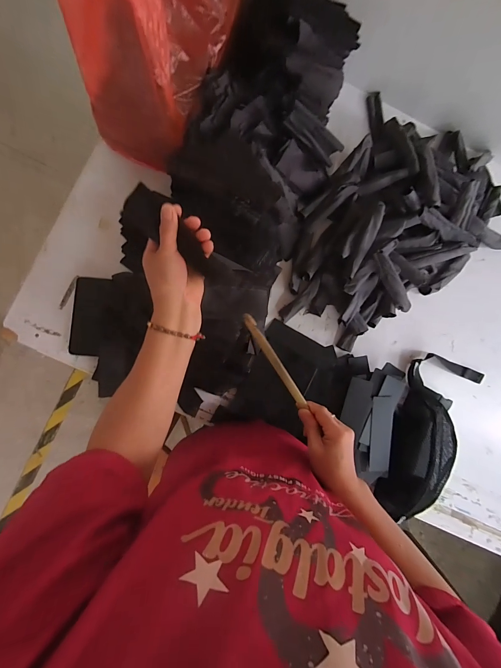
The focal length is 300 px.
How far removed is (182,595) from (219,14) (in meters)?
0.815

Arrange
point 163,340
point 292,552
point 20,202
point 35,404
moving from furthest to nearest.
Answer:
point 20,202
point 35,404
point 163,340
point 292,552

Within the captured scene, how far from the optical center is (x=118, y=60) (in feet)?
1.564

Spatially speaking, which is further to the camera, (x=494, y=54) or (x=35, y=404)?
(x=35, y=404)

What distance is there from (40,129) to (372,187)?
1.845 m

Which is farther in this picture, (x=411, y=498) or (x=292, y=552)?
(x=411, y=498)

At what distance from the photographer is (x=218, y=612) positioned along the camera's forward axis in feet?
0.662

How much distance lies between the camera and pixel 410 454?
669mm

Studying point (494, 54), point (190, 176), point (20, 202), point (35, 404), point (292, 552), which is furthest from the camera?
point (20, 202)

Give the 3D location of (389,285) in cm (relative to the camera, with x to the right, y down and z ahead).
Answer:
(29.1, -10.1, 62.4)

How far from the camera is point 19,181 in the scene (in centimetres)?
163.4

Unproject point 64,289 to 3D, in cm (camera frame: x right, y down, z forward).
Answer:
(-40.2, -9.7, 64.3)

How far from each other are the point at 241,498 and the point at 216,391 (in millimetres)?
369

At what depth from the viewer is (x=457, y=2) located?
57.7cm

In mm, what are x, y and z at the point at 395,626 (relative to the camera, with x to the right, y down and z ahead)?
(109, 221, 225)

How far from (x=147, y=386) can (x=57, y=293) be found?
436mm

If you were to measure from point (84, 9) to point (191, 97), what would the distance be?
7.47 inches

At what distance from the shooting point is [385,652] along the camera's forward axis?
20.7cm

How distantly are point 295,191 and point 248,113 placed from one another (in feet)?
0.566

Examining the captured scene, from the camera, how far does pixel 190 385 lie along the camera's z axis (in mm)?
645

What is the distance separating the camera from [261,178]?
1.861 ft

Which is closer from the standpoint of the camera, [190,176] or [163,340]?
[163,340]

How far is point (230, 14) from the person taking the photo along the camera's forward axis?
0.539 m
